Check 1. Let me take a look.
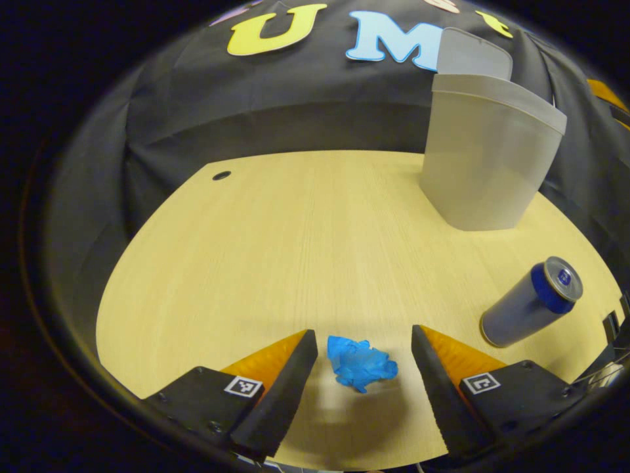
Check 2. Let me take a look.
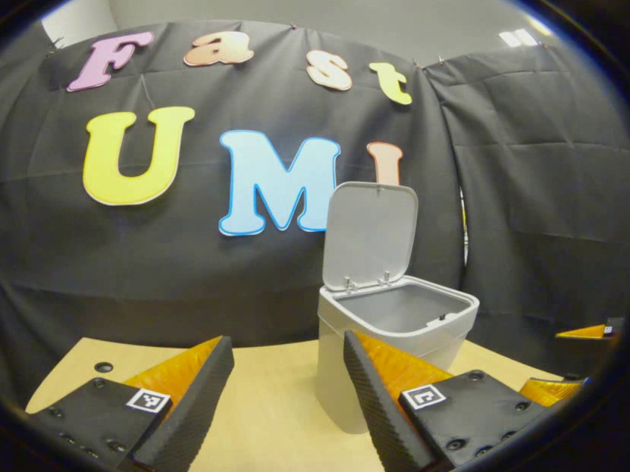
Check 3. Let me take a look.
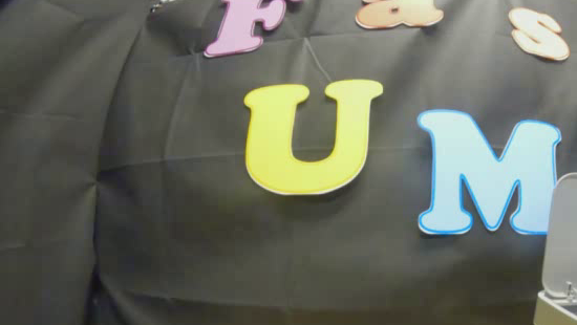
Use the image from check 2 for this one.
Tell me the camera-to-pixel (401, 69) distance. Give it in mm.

Pixel (401, 69) sits 908 mm from the camera.

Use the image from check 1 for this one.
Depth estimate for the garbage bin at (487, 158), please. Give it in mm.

Looking through the camera, the garbage bin at (487, 158) is about 194 mm away.

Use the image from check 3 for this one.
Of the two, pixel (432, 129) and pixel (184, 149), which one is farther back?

Of the pair pixel (432, 129) and pixel (184, 149), the one farther out is pixel (184, 149).

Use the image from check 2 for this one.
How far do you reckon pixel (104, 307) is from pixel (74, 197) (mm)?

The distance from pixel (104, 307) to pixel (74, 197) is 388 mm.

